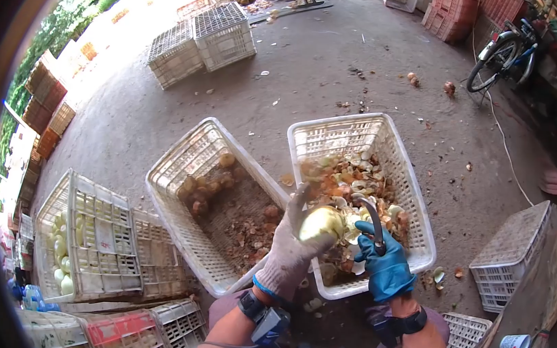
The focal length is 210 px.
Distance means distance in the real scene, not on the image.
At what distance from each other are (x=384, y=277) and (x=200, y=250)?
59.1 centimetres

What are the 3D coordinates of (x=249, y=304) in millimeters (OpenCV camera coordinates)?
(-52, 193, 273)

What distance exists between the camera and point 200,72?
1259 millimetres

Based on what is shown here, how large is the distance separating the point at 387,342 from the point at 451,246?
2.348 ft

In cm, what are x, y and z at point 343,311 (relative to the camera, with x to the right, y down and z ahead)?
(23.6, 53.7, 66.4)

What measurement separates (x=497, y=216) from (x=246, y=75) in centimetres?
169.0

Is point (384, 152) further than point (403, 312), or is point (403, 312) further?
point (384, 152)

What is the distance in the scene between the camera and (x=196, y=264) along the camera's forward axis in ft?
1.820

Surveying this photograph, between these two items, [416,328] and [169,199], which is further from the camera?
[169,199]

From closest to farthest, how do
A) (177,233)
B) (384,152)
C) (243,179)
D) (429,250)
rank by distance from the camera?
(429,250), (177,233), (384,152), (243,179)

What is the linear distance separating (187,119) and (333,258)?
1.051 metres

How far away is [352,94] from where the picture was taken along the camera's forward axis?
1.029 meters

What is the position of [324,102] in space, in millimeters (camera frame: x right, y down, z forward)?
(225, -371, 1031)

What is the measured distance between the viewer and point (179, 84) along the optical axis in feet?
4.016

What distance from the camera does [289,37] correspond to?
4.320ft

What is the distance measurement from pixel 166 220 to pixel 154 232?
0.205 meters

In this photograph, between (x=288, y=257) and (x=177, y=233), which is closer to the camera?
(x=288, y=257)

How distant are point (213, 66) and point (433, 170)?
1413 millimetres

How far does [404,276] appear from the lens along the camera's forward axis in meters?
0.255

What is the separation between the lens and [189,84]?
1214mm

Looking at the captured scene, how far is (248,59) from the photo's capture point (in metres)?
1.238

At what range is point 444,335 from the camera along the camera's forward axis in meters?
0.212

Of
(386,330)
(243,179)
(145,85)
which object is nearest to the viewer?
(386,330)
